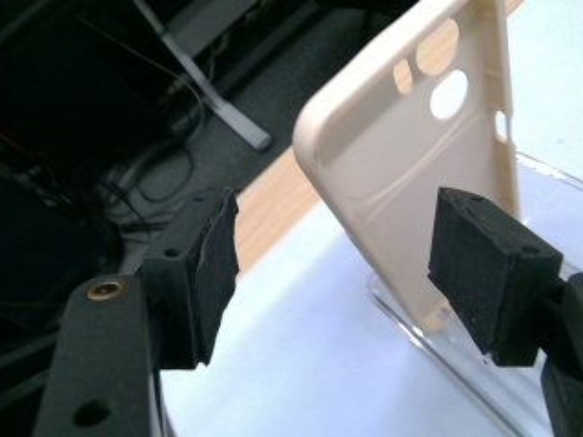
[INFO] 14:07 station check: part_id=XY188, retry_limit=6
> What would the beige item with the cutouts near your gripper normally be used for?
It is a phone case, normally used to protect a phone from scratches and knocks.
> Could you figure out which of the spot at pixel (81, 122) and the case at (398, 155) is farther away?
spot at pixel (81, 122)
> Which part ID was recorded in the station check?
XY188
> What's the camera depth reading for the spot at pixel (281, 297), in cm? Number only.
29.2
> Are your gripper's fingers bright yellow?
No, they're black.
> Tell me how far into the scene the spot at pixel (436, 175) sits, measured from the camera. Give it in cm. Number only.
16.1
> Do you think the spot at pixel (536, 292) or the spot at pixel (95, 28) is closer to the camera?
spot at pixel (536, 292)
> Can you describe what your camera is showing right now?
A beige phone case stands tilted beside a clear plastic object on a white surface, with light wood visible behind it. My black gripper fingers are in the foreground. Behind the table is a dark floor area with cables and a grey metal leg.
